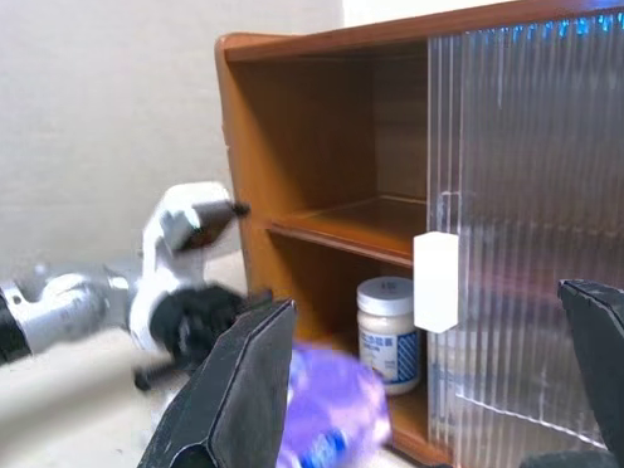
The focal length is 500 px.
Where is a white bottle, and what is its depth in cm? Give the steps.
Position in the image: (388, 332)
Opposite edges: (386, 277), (391, 394)
Apparent span = √((391 − 386)² + (394 − 277)²) = 117 px
Physical span ≈ 9.8 cm
Distance = focal length × physical span ÷ apparent span = 500 × 9.8 ÷ 117 = 41.9 cm
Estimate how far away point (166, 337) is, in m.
0.336
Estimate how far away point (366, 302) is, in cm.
39.0
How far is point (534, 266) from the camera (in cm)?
26.4
